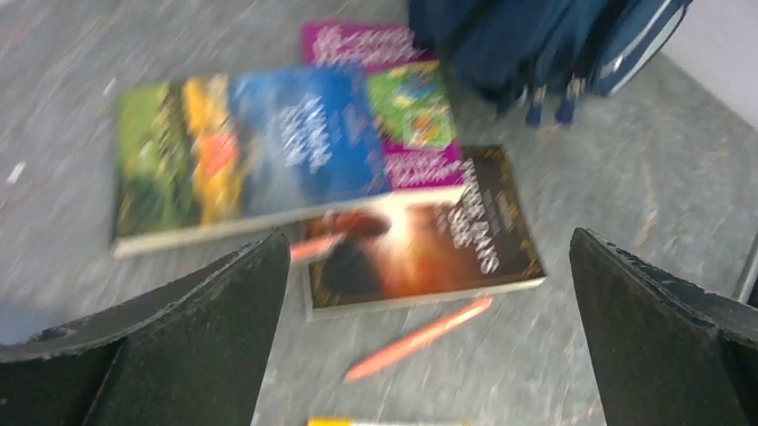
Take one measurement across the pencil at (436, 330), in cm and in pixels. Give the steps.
Actual span ≈ 14.0 cm
Opposite edges: (343, 379), (491, 302)
Span in pixels = √((491 - 343)² + (379 - 302)²) = 167 px
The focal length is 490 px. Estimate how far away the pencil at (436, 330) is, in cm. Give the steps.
Distance from the camera = focal length × actual span / span in pixels = 490 × 14.0 / 167 = 41.1 cm
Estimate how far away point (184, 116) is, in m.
0.41
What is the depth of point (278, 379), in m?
0.36
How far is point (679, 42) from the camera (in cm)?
66.4
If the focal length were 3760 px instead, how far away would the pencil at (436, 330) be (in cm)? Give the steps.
Distance from the camera = focal length × actual span / span in pixels = 3760 × 14.0 / 167 = 315.2 cm
